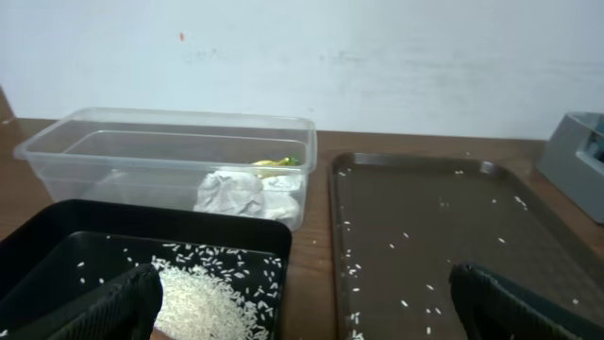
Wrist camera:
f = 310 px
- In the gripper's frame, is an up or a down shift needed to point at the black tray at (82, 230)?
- down
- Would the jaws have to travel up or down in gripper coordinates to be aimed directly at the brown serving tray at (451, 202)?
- down
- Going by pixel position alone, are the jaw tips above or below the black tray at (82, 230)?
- below
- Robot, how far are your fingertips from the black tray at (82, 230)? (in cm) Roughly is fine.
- 36 cm
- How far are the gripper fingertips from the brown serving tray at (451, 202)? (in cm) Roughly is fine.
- 40 cm
